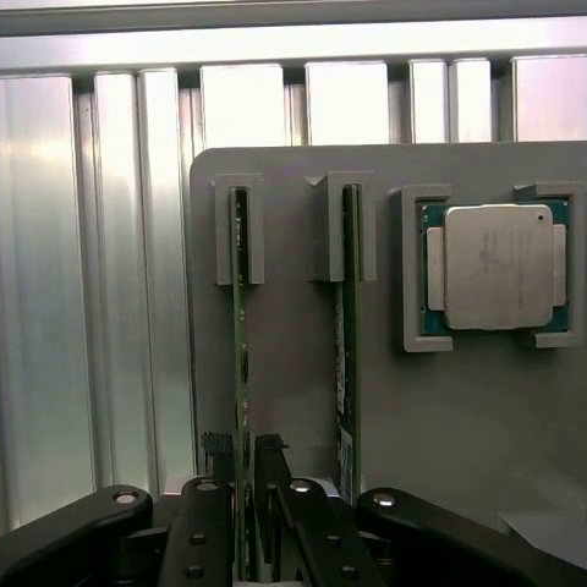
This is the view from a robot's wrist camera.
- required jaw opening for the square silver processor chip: 3.8 cm
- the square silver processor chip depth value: 16.4 cm
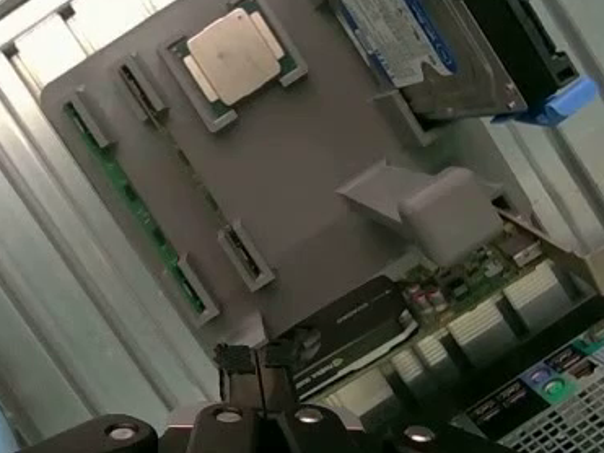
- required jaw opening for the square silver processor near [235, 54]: 4.8 cm
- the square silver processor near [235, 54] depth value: 35.2 cm
